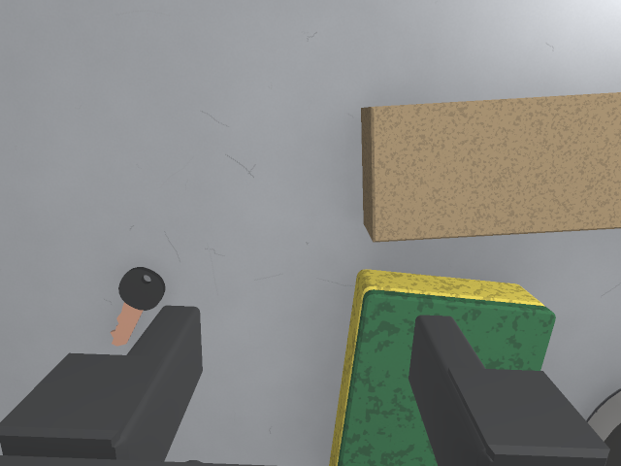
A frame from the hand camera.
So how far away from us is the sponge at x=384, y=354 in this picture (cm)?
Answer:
15.9
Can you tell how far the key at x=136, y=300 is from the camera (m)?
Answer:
0.180
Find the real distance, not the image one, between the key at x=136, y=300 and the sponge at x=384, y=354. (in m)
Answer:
0.106
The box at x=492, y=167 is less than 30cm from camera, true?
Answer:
yes
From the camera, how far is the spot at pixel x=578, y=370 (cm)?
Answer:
19.5
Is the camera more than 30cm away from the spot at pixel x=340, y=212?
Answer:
no
